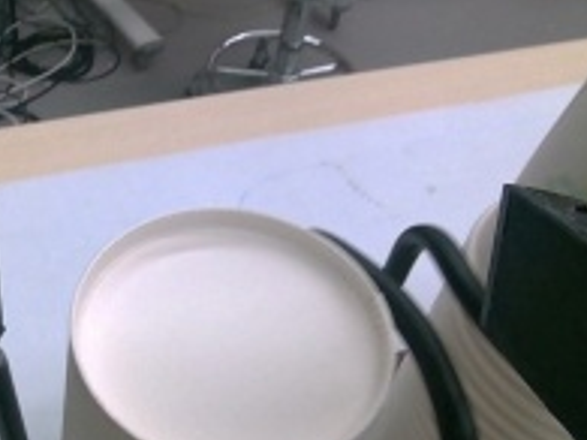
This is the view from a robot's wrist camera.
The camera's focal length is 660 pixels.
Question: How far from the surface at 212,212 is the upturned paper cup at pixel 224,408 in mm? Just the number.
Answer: 42

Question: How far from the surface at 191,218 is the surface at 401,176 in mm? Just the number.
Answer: 269

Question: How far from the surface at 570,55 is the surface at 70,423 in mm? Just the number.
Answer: 528

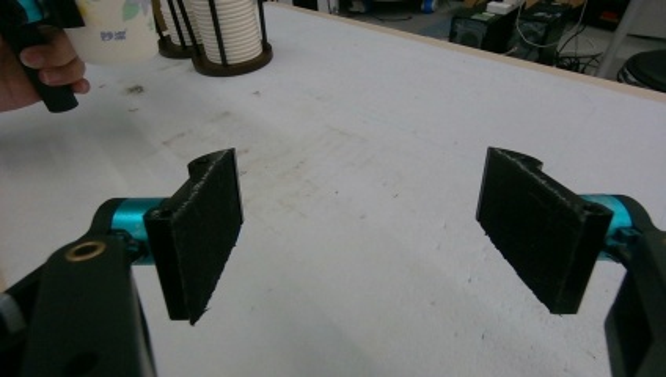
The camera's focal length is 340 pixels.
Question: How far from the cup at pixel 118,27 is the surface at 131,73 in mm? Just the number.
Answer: 272

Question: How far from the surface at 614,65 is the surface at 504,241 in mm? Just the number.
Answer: 2041

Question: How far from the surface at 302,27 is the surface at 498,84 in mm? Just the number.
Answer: 329

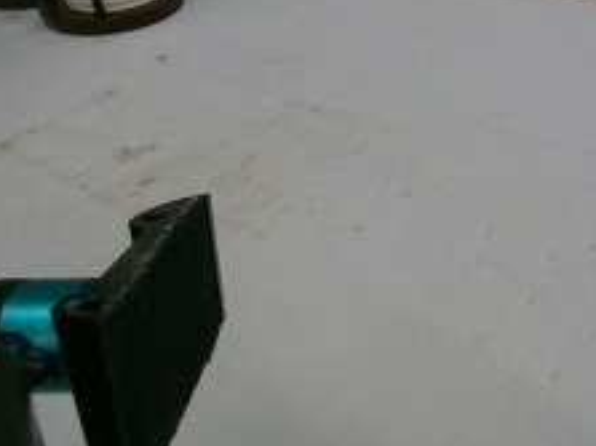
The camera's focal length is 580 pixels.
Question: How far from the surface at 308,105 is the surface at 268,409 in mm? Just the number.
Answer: 198

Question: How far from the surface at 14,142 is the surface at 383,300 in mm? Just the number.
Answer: 234

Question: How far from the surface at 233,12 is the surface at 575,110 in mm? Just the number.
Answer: 271

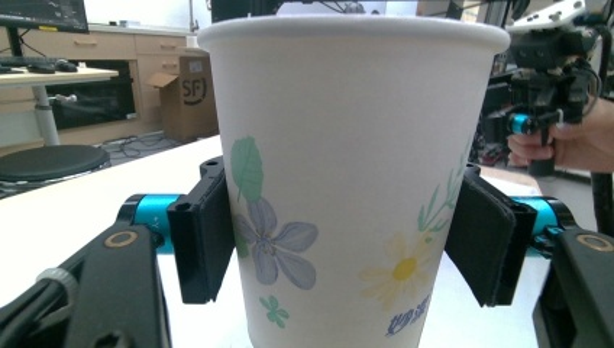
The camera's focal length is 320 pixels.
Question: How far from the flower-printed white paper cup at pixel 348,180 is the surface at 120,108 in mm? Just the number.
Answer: 2891

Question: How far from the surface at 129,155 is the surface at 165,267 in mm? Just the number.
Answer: 2226

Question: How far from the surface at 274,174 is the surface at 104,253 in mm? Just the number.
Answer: 36

